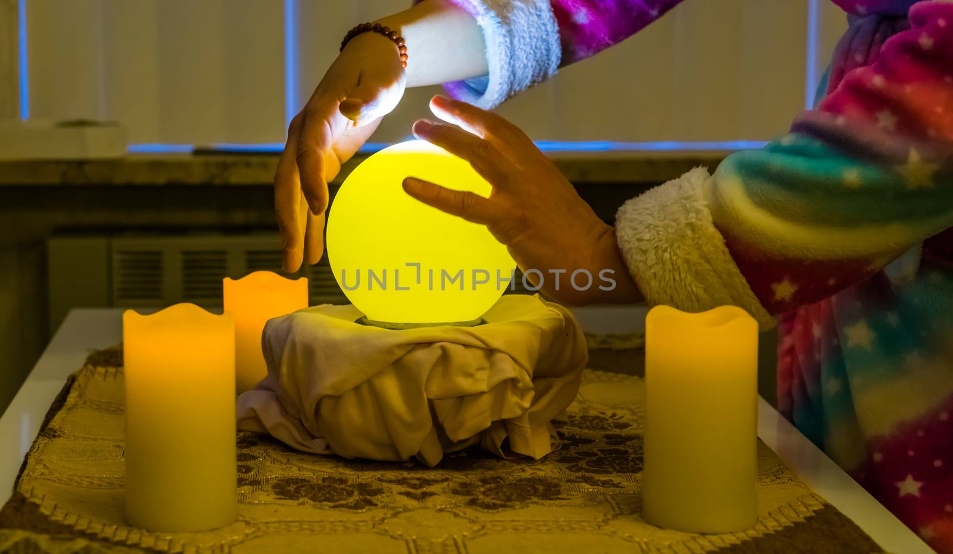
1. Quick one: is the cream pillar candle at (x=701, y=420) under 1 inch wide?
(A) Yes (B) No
B
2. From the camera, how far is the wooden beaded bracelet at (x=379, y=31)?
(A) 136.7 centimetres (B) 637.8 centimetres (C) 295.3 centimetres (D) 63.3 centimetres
A
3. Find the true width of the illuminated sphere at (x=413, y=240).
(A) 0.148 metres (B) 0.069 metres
A
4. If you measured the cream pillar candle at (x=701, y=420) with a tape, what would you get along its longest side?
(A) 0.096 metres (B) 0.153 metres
B
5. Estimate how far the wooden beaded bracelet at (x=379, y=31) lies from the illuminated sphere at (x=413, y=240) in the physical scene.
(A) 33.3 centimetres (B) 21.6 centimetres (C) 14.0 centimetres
B
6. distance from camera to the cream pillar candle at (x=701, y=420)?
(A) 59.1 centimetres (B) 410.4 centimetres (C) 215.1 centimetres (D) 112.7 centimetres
D
